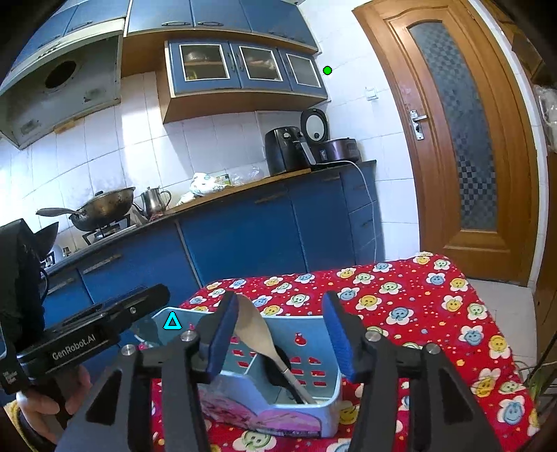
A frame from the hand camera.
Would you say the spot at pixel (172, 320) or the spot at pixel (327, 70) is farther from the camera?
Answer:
The spot at pixel (327, 70) is further.
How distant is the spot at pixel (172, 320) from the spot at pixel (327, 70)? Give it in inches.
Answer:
Somewhere around 68.2 inches.
